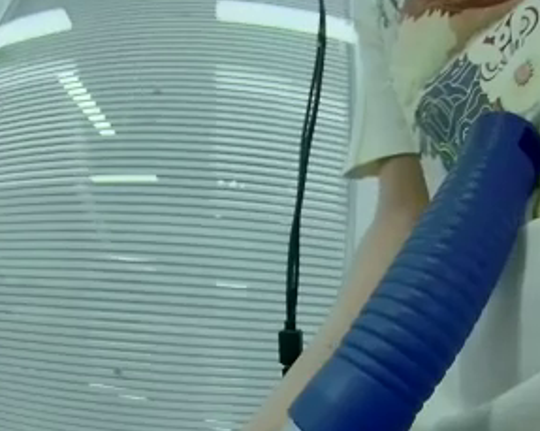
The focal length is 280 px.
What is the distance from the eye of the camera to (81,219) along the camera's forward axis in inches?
25.87

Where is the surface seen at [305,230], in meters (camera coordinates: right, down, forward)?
(0.091, 0.036, 0.737)

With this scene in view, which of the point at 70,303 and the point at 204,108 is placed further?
the point at 204,108

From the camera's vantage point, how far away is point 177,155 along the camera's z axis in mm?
739

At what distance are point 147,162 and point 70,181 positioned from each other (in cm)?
21.3

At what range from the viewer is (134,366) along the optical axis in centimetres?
57.5

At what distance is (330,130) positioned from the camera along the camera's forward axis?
32.54 inches

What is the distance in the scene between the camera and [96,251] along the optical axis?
0.640m

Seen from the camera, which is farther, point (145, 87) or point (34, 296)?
point (145, 87)

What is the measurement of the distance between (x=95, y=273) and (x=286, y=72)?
761mm

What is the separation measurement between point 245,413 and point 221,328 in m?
0.232

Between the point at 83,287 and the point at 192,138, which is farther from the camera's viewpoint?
the point at 192,138

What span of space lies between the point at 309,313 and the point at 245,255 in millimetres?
218

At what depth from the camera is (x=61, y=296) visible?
0.595m

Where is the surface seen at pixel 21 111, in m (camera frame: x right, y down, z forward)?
(-0.721, -0.373, 0.724)

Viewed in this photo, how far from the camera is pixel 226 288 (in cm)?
66.5

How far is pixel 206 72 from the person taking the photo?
82.1cm
